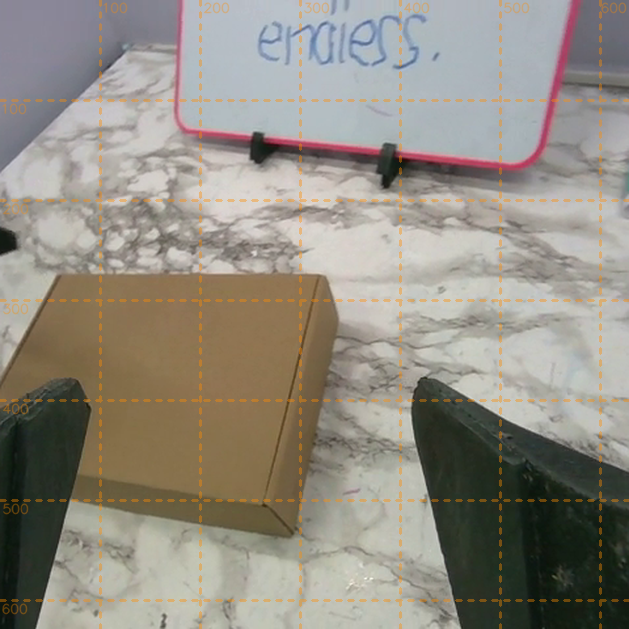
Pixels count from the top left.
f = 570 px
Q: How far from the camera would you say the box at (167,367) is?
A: Approximately 429 mm
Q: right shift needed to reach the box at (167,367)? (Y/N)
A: N
